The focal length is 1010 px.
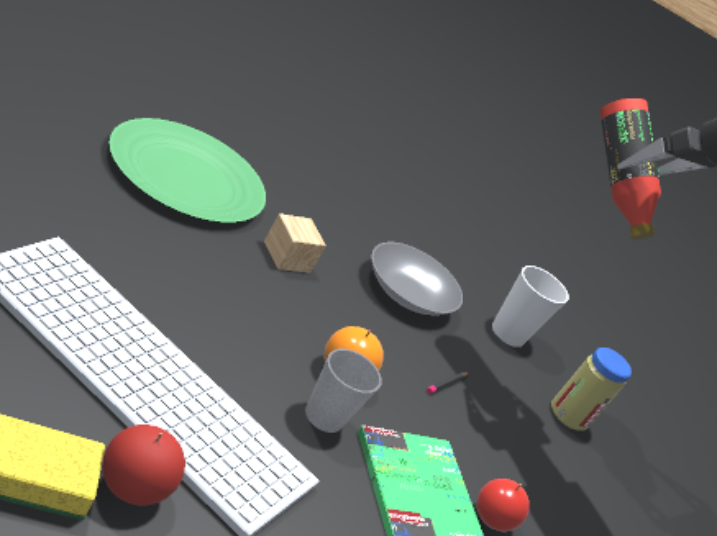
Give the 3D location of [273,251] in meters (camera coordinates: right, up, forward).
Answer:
(-0.120, 0.023, 1.426)

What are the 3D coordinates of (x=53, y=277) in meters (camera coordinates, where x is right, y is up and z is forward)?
(-0.346, -0.012, 1.153)

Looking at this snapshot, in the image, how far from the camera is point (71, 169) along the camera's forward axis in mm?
1364

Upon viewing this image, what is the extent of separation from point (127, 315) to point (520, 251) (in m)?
0.878

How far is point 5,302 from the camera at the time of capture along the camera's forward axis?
1101 millimetres

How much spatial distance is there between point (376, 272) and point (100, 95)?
1.643 ft

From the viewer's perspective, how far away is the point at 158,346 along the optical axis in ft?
3.765

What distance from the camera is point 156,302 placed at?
123.3 centimetres

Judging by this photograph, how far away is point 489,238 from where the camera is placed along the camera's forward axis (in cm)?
181.2

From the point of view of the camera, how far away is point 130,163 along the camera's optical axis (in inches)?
56.03

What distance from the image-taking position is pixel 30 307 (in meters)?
1.099

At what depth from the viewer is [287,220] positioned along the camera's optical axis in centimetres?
142.0

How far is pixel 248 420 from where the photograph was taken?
3.693 feet

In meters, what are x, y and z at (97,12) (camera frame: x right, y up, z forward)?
(-0.447, 0.437, 1.759)
